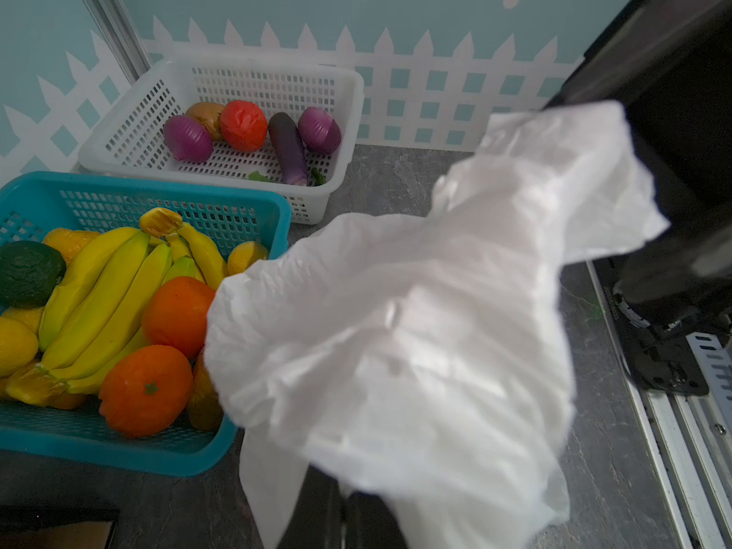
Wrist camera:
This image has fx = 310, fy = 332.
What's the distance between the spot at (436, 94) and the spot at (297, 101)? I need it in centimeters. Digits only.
23.9
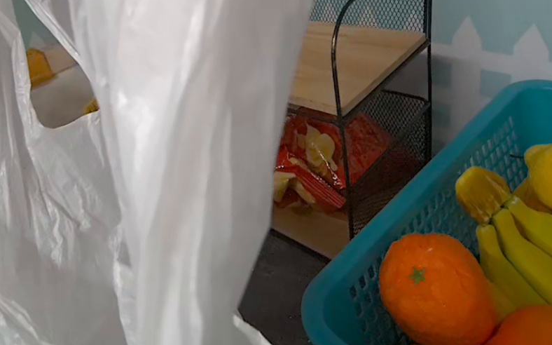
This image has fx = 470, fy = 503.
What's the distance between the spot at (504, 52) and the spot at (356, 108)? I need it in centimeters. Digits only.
21.2
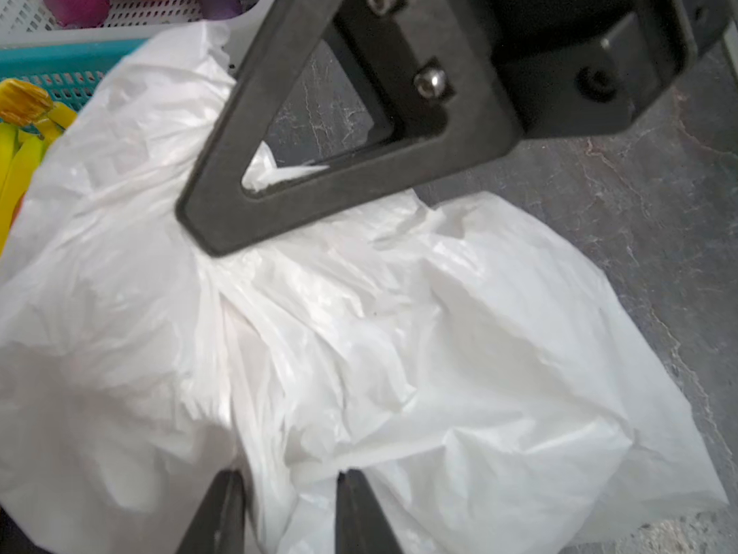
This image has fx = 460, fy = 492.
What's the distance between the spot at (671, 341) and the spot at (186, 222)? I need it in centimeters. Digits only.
33.1
